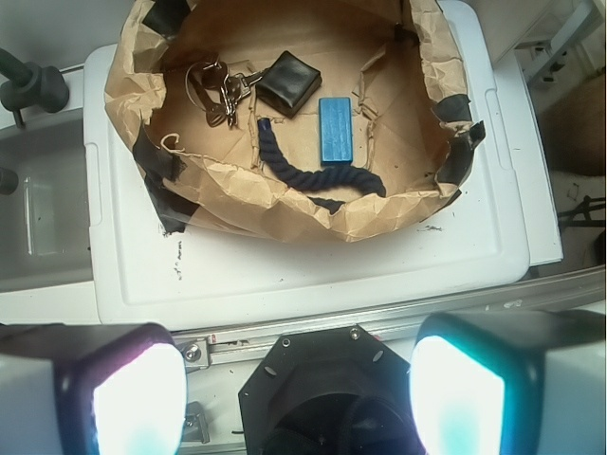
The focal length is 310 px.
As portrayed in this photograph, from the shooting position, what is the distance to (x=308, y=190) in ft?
0.951

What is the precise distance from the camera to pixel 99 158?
302mm

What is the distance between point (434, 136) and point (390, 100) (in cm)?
5.6

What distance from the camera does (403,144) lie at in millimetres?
293

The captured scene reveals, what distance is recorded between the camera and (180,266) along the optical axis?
291 mm

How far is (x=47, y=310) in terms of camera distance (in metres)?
0.302

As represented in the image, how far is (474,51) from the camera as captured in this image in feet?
0.981

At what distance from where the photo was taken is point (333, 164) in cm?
29.3

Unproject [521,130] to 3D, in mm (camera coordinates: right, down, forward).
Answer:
(233, -102, 296)

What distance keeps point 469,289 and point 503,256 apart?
0.150 ft

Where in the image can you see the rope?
(317, 175)

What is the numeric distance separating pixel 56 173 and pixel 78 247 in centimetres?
8.5

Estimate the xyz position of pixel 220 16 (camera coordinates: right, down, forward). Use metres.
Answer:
(-0.063, -0.201, 0.280)

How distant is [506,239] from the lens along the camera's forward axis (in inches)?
11.36

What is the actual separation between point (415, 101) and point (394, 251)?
0.475 feet
